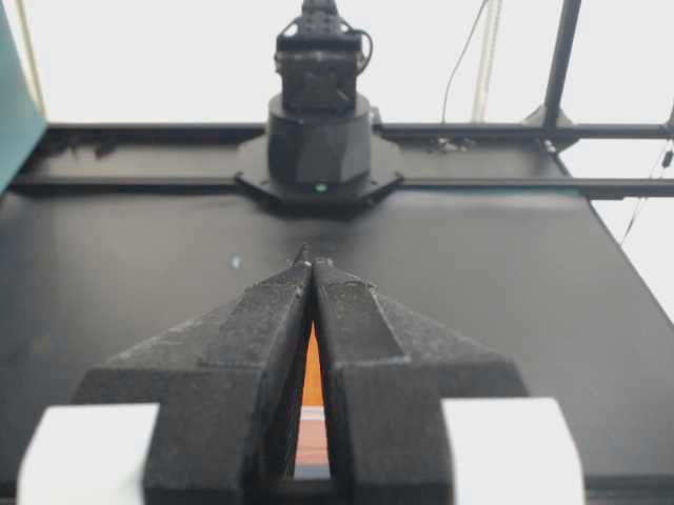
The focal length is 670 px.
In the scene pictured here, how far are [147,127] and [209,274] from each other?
347mm

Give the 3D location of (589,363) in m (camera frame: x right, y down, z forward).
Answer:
(0.186, 0.081, 0.471)

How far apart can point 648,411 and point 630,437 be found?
0.031 m

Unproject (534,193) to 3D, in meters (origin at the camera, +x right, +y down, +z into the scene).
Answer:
(0.223, -0.059, 0.713)

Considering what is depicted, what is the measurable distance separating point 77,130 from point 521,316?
23.63 inches

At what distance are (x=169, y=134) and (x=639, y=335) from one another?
587 millimetres

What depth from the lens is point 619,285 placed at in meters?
0.559

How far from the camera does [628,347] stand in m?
0.488

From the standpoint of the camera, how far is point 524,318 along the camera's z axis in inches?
20.27

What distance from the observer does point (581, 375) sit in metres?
0.460

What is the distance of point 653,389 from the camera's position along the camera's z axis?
0.449 meters

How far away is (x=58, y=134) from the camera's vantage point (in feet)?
2.756

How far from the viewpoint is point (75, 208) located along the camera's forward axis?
67.1 centimetres

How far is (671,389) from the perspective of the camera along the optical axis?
1.473 feet

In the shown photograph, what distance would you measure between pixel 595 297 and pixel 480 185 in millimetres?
217

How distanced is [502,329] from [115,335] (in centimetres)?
28.8

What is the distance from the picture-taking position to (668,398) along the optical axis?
1.452 ft

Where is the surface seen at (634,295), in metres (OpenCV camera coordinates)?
(0.254, 0.039, 0.549)
